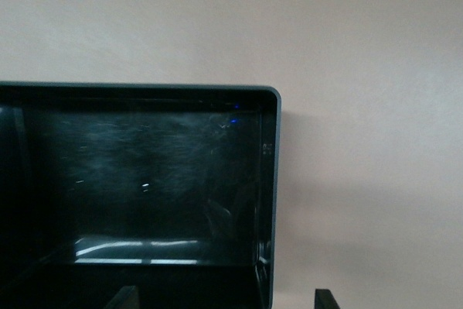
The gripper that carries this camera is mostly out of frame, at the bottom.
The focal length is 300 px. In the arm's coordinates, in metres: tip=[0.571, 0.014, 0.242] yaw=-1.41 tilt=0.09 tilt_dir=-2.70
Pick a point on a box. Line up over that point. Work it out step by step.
Box: at (141, 186)
Where the gripper would land: (234, 194)
Offset right in the picture ≈ -0.123 m
Offset up in the picture ≈ 0.014 m
Picture right, in the arm's axes = (cos(yaw), sin(yaw)) = (cos(-1.41), sin(-1.41)) = (0.160, -0.987)
Picture up, in the arm's axes = (-sin(yaw), cos(yaw)) = (0.987, 0.160)
Move = offset right * picture right + offset up * picture up = -0.123 * (0.160, -0.987) + 0.014 * (0.987, 0.160) = (-0.006, 0.124) m
Target = tip + move = (0.571, 0.014) + (-0.006, 0.124) = (0.565, 0.138) m
Distance to move = sqrt((-0.006)^2 + 0.124^2) = 0.124 m
Lined up to begin with (within 0.02 m)? 0.124 >= 0.02, so no
